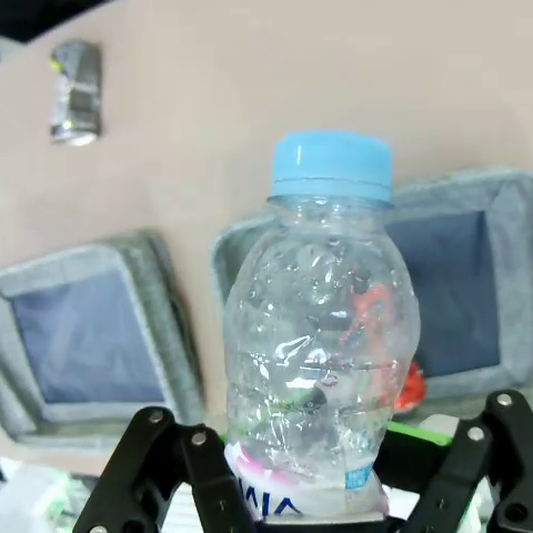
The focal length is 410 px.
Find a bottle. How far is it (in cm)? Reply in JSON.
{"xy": [320, 334], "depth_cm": 8.5}
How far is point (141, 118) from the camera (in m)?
0.379
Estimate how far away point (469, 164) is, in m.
0.352
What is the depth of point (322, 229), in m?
0.092
